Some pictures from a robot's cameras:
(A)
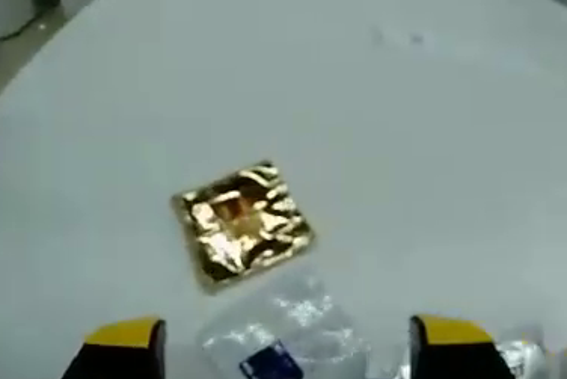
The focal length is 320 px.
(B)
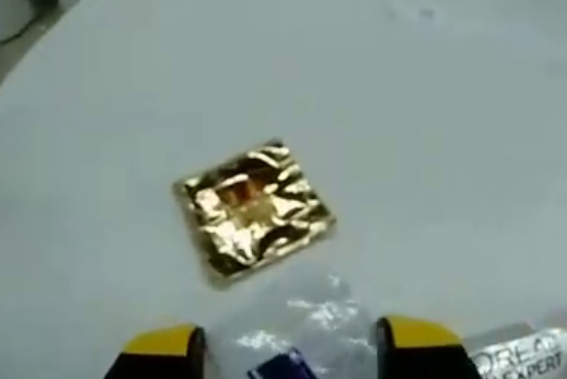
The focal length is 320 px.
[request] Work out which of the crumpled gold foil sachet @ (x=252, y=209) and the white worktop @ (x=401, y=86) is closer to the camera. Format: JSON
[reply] {"result": "crumpled gold foil sachet"}
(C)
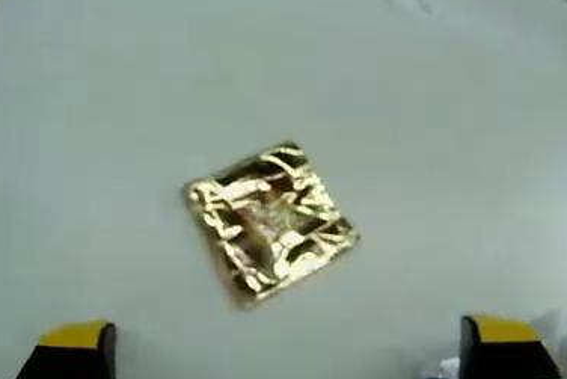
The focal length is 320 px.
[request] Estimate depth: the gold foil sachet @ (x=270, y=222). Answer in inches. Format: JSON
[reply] {"result_in": 5.8}
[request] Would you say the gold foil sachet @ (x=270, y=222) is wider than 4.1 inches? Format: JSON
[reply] {"result": false}
